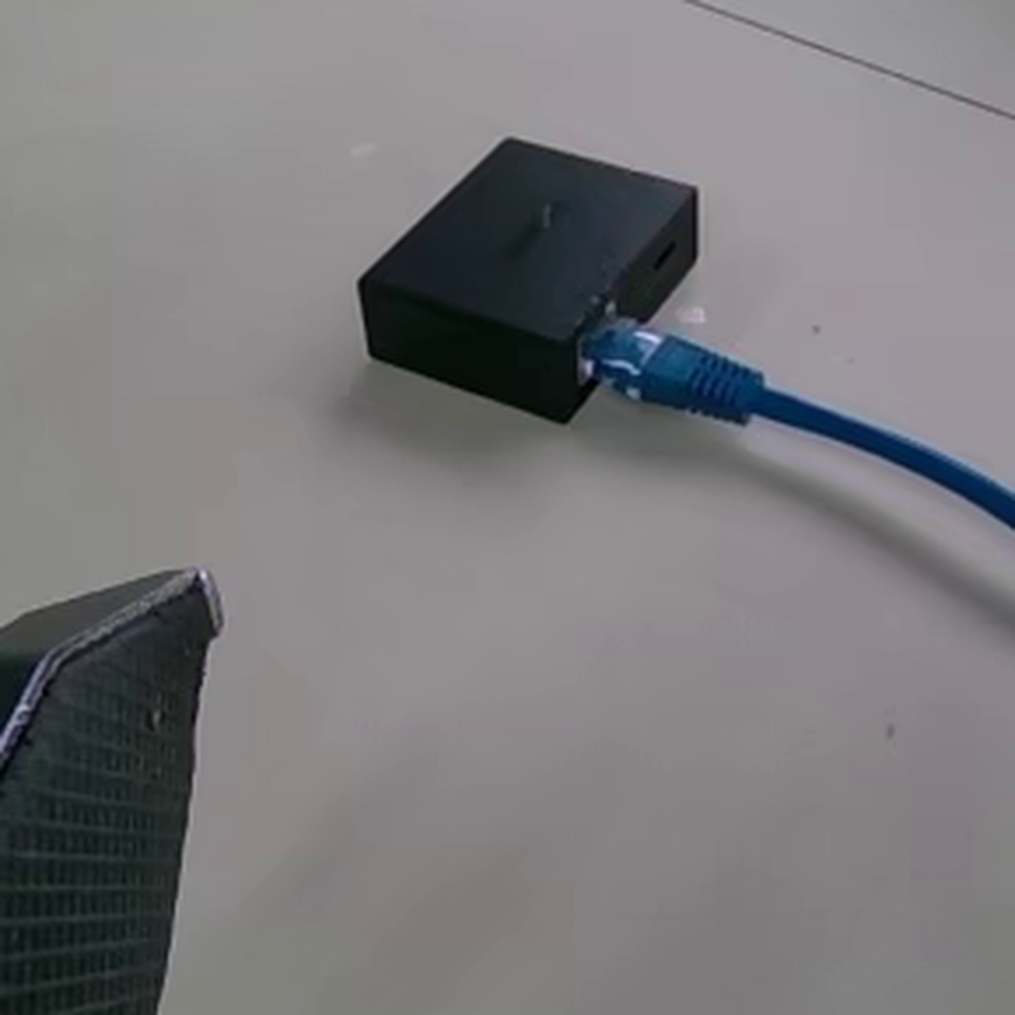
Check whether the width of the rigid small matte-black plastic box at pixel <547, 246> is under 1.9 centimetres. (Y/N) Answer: N
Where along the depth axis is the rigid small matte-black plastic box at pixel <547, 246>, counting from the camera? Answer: 25.7 centimetres
